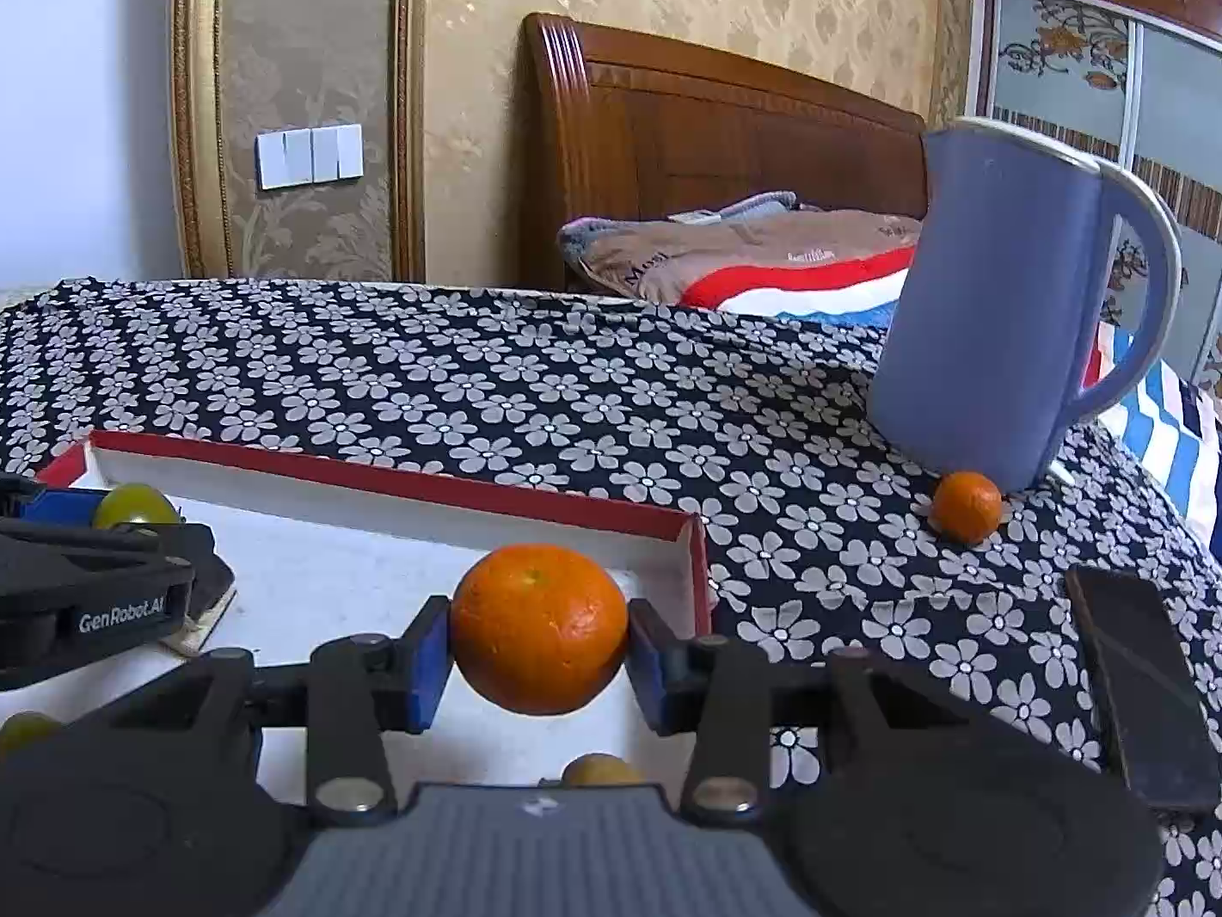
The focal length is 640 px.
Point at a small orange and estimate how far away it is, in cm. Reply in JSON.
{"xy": [539, 618], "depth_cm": 12.3}
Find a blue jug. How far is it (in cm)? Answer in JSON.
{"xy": [993, 327], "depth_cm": 32.2}
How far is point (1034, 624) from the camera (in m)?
0.24
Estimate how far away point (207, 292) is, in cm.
60.3
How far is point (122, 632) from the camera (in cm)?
11.9
